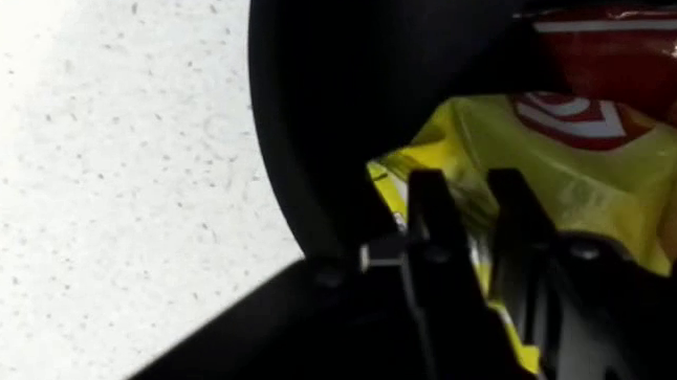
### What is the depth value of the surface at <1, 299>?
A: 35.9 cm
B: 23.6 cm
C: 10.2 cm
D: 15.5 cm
A

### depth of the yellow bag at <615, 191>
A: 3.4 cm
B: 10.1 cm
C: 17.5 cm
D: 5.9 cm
C

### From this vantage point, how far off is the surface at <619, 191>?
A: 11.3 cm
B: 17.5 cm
B

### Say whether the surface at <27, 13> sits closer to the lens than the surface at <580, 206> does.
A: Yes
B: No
B

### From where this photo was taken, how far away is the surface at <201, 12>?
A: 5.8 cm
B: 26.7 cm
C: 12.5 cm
B

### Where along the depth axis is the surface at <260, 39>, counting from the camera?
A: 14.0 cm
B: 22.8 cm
B

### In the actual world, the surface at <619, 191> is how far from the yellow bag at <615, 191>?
0.1 cm

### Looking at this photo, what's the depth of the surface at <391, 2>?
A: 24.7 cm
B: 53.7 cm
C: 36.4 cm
A

